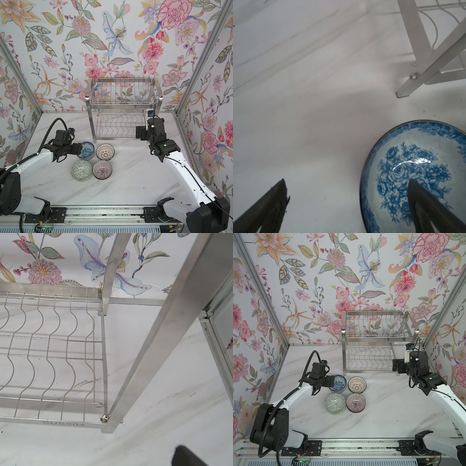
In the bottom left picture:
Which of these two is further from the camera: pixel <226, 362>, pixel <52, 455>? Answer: I'd go with pixel <226, 362>.
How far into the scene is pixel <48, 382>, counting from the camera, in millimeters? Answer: 374 mm, roughly.
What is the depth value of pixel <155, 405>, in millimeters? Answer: 405 mm.
